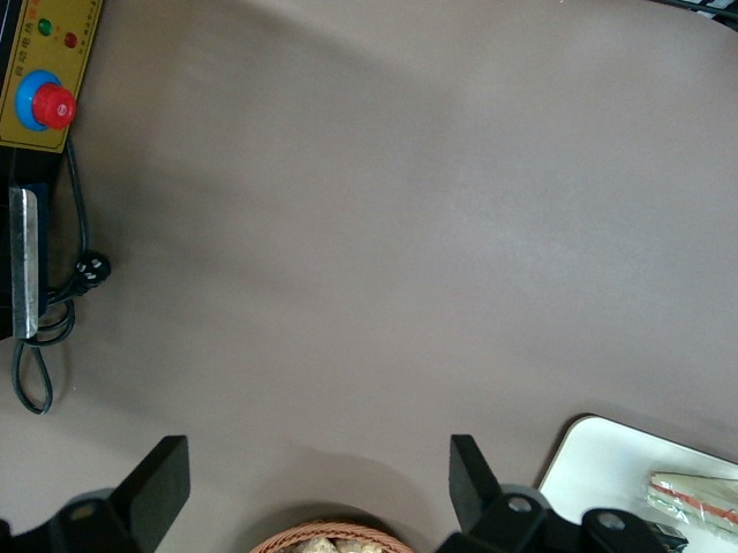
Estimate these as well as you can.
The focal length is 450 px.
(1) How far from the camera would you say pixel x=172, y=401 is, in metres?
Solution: 0.541 m
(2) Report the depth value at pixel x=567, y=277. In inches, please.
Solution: 19.8 in
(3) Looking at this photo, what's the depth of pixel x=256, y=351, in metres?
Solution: 0.528 m
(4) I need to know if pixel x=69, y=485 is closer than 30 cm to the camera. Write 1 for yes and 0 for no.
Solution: 0
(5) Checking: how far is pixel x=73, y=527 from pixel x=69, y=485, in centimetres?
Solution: 65.0 cm
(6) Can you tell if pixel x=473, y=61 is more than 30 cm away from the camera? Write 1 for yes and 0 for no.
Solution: 1
